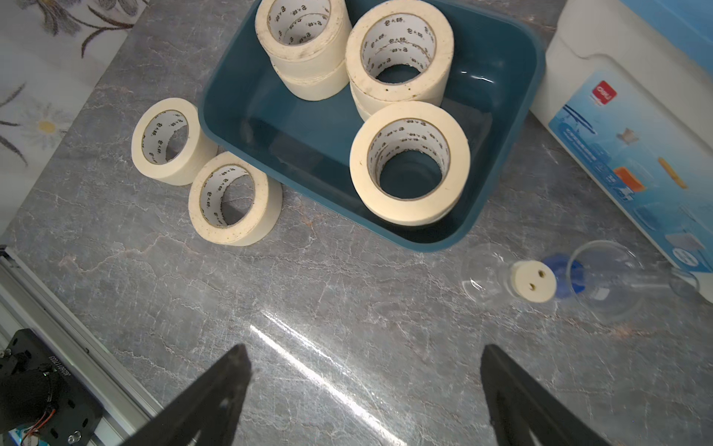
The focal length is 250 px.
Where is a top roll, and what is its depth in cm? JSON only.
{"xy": [402, 33], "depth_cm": 29.1}
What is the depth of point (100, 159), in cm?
43.2
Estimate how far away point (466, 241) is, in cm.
29.7
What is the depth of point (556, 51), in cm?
22.8
